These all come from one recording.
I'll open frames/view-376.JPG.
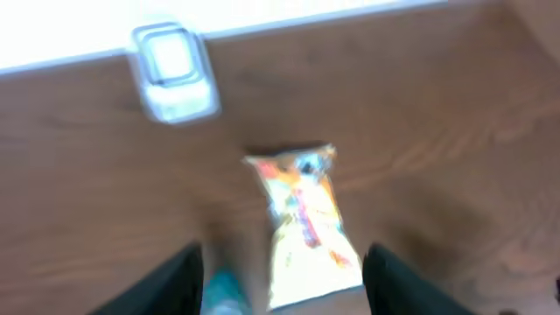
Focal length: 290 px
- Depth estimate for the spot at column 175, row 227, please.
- Approx. 0.393 metres
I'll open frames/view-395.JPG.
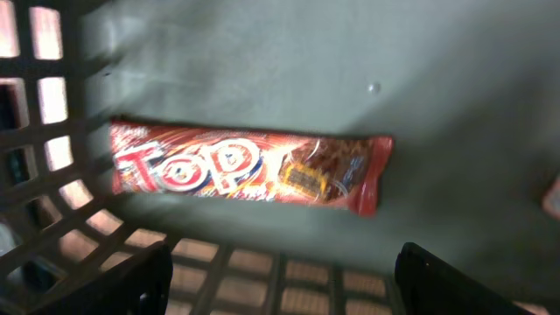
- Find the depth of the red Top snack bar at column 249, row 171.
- Approx. 0.168 metres
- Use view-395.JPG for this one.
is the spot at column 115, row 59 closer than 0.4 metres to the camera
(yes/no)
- Yes
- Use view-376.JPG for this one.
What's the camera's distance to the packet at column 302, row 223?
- Approx. 0.378 metres
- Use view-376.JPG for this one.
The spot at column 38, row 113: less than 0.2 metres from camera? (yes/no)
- No
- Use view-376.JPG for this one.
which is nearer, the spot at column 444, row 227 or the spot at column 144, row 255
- The spot at column 144, row 255
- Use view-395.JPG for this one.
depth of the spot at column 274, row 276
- Approx. 0.173 metres
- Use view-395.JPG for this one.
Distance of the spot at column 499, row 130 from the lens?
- Approx. 0.164 metres
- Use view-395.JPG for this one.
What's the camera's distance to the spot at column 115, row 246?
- Approx. 0.172 metres
